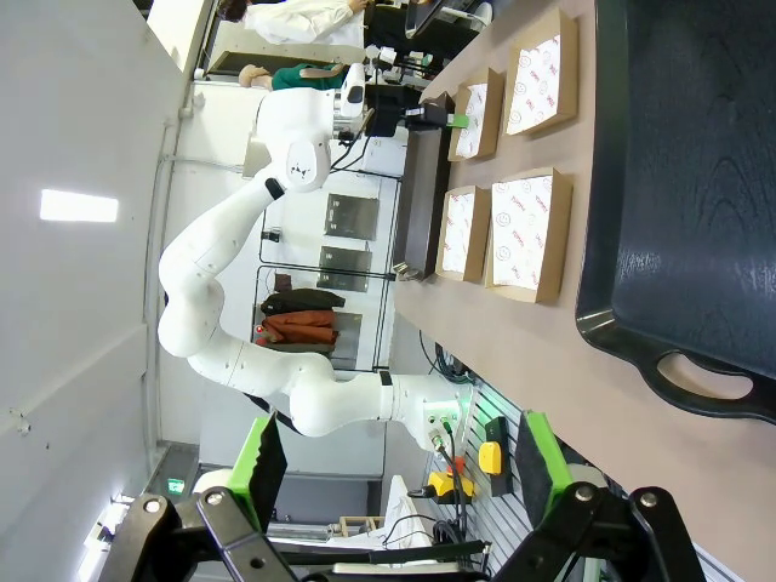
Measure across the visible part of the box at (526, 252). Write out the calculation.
Physical size ≈ 15.2 cm
Edge pixels: (522, 300), (534, 169)
Size in the image = √((534 − 522)² + (300 − 169)²) = 132 px
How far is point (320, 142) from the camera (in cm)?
67.5
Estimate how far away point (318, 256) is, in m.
4.35
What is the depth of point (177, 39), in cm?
340.6
